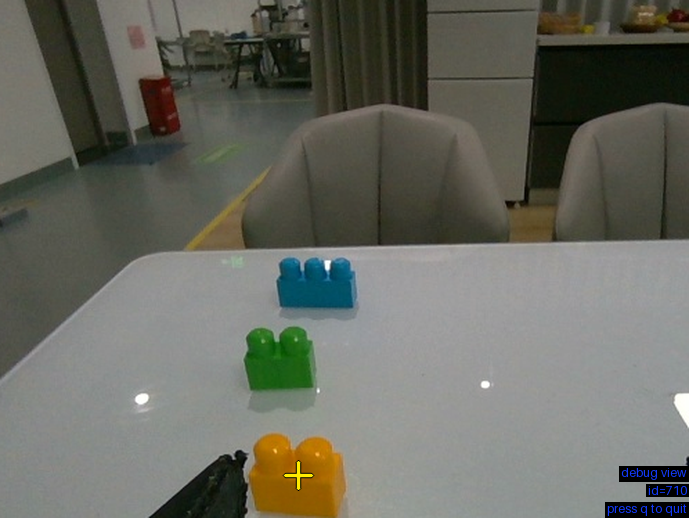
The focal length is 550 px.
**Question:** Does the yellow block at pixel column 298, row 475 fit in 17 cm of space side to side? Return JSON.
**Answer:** {"estimate": true}

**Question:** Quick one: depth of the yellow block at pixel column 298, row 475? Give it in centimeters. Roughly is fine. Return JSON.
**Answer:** {"estimate_cm": 39}

